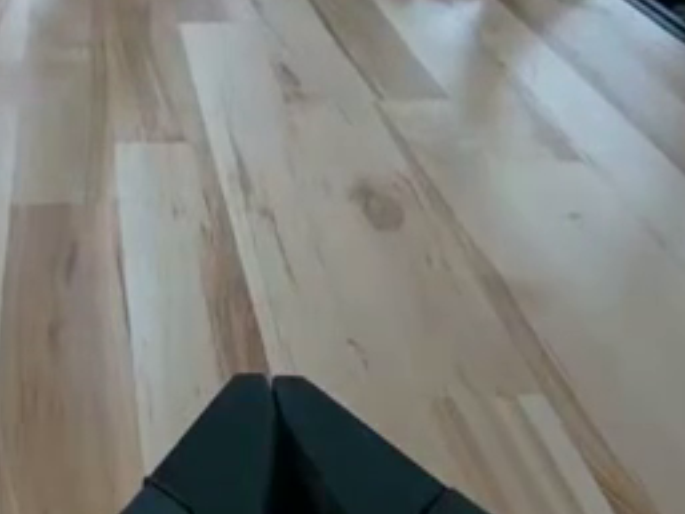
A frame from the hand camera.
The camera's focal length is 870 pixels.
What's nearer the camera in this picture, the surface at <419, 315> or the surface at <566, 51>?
surface at <419, 315>
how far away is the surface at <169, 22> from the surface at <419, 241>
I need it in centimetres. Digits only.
23.8
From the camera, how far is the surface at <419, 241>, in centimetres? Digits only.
35.5
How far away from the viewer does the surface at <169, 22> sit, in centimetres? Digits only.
50.3
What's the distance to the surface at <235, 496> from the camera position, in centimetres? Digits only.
7.1
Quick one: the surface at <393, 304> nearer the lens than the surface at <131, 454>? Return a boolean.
false
